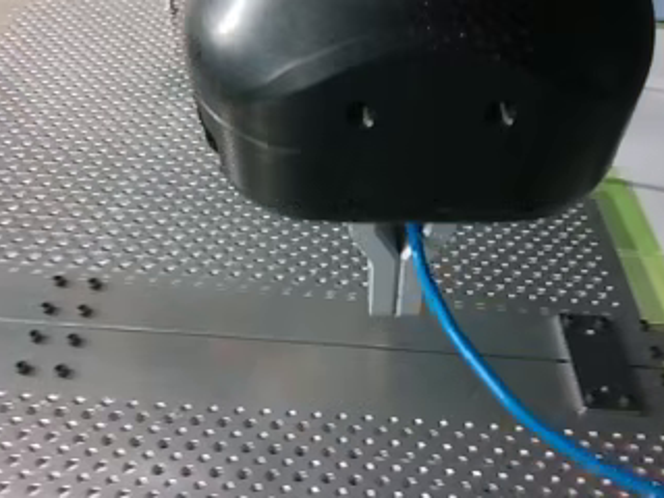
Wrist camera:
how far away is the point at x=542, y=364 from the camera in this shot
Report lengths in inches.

Around 21.2 in.

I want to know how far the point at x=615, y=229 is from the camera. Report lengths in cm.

67.1 cm.

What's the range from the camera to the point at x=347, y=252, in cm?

Somewhere near 61.6 cm.

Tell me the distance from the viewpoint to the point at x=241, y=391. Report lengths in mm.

Approximately 498 mm.

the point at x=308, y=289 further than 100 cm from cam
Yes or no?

no

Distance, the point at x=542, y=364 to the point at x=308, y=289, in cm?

My estimate is 21.7 cm.

